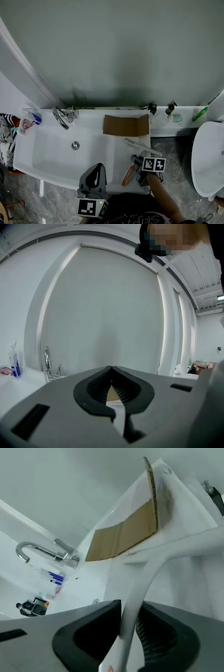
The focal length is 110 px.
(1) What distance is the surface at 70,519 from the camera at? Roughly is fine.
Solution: 24 in
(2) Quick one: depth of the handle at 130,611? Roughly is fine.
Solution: 4 in
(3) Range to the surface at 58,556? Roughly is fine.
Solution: 19 in
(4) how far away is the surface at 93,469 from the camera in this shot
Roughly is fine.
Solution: 14 in
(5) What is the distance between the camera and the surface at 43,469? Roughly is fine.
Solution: 14 in
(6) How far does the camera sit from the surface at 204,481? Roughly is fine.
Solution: 11 in
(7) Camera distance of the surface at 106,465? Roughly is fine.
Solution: 13 in
